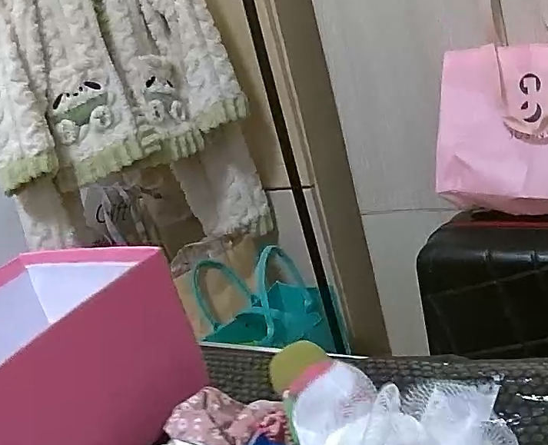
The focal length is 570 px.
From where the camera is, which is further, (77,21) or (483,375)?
(77,21)

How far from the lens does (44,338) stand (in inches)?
11.84

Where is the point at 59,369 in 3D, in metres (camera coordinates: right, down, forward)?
(-0.126, 0.078, 0.307)

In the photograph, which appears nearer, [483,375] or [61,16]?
[483,375]

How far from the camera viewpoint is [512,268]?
0.797 meters

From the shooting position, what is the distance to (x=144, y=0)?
117.4 cm

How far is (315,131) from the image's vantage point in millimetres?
1351

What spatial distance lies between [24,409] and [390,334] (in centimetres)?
106.5

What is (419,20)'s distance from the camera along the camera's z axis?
0.962 meters

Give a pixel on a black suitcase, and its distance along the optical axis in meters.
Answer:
[534,290], 0.780 meters

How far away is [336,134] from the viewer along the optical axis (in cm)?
140.3

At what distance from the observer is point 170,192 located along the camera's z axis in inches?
61.68

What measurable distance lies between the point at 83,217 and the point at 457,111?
793 millimetres

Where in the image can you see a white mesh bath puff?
(419,440)

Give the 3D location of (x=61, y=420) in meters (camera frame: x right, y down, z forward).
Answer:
(-0.128, 0.107, 0.304)

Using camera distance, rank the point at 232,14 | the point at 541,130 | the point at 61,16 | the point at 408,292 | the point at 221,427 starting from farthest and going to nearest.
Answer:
1. the point at 232,14
2. the point at 408,292
3. the point at 61,16
4. the point at 541,130
5. the point at 221,427

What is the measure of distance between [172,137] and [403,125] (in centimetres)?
48.0

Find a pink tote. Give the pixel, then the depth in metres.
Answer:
[538,125], 0.800 metres

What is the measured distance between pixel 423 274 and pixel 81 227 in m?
0.725

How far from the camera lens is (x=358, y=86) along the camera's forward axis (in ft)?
3.537
